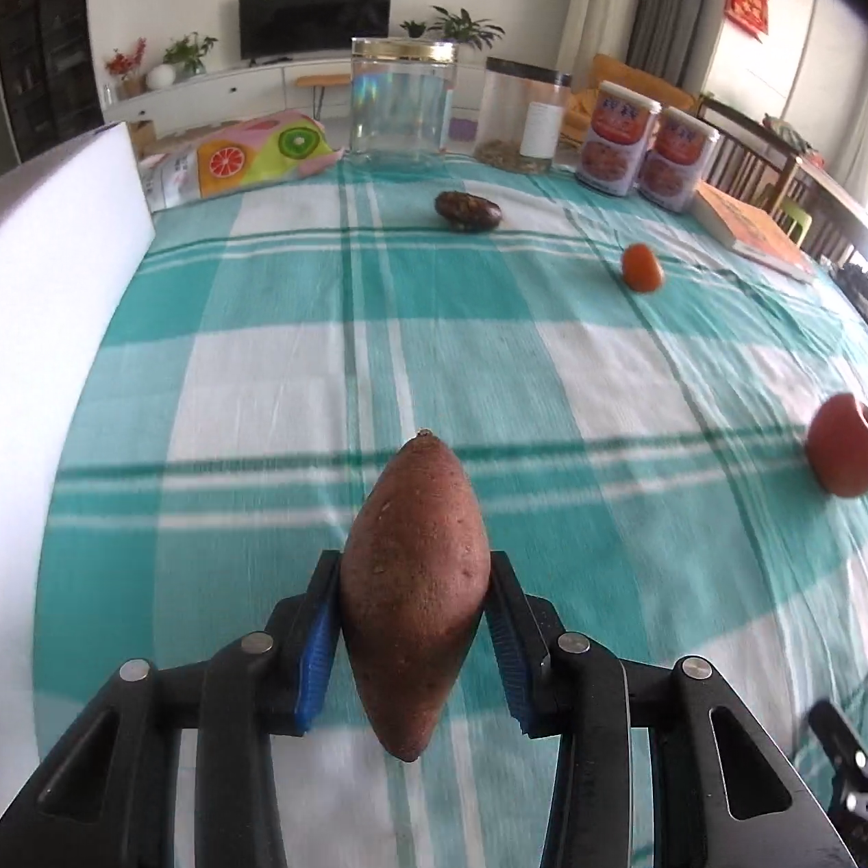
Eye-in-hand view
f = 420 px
Which way, left or right, should the view swing so the shot moves off the brown oblong fruit at (414, 564) and onto the fruit-printed packet at (277, 146)? Answer: left
To wedge a folded napkin into the gap between the fruit-printed packet at (277, 146) and the brown oblong fruit at (414, 564), which side of the fruit-printed packet at (277, 146) should it go against, from the camera's view: left or right? Answer: right
Would the brown oblong fruit at (414, 564) need a longer hook than the fruit-printed packet at (277, 146) to pull it in to the camera? Answer: no
Switching sharp focus from the fruit-printed packet at (277, 146) to the brown oblong fruit at (414, 564), should the focus distance move farther or nearer? Answer: nearer
